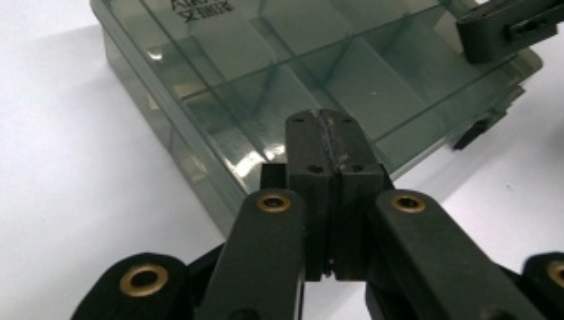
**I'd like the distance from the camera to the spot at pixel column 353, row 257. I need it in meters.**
approximately 0.085 m

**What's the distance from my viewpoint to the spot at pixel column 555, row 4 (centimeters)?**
approximately 17.1 cm

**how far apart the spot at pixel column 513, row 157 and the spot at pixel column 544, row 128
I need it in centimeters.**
approximately 5.0 cm

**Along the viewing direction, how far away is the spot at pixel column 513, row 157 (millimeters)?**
approximately 246 mm

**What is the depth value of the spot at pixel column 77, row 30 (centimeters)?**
approximately 19.8 cm

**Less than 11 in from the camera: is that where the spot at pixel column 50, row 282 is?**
yes

